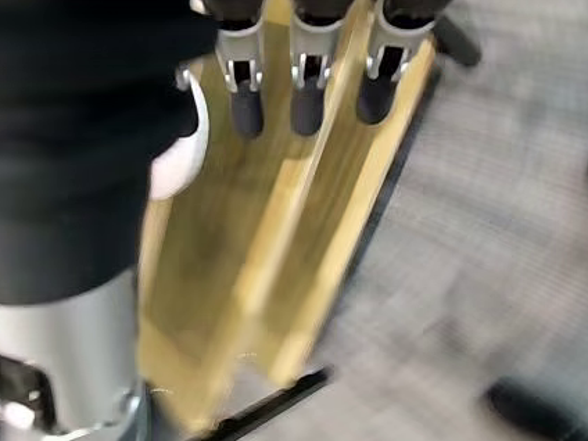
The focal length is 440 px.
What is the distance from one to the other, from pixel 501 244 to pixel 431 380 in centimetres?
21.6

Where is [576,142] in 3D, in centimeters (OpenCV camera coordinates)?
(33.5, -9.5, 58.5)

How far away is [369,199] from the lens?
0.61 metres

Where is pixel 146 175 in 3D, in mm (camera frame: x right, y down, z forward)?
(-21, -6, 59)

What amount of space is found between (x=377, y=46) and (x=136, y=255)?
0.12 metres

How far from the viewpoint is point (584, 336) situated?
58.1cm

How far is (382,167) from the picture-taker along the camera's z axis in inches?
23.78

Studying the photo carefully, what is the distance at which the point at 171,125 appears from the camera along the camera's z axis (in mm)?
58

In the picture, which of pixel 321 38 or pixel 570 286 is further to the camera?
pixel 570 286

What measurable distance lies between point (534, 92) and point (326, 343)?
46.7 centimetres

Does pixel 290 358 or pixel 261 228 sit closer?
pixel 261 228

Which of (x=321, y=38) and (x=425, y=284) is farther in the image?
(x=425, y=284)

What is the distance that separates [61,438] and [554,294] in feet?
2.10

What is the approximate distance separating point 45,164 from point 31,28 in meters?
0.01

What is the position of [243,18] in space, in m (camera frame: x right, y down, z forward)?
(-0.015, -0.059, 0.126)

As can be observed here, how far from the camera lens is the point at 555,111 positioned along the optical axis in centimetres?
59.5

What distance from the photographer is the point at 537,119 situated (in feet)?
1.98

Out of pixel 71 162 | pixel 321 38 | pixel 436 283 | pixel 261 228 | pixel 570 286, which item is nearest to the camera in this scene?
pixel 71 162

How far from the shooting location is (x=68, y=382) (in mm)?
59

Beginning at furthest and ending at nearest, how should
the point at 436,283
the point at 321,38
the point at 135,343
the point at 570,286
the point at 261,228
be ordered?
1. the point at 436,283
2. the point at 570,286
3. the point at 261,228
4. the point at 321,38
5. the point at 135,343

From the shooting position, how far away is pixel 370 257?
713mm

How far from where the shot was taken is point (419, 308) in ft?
2.22

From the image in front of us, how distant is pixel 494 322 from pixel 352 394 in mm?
243
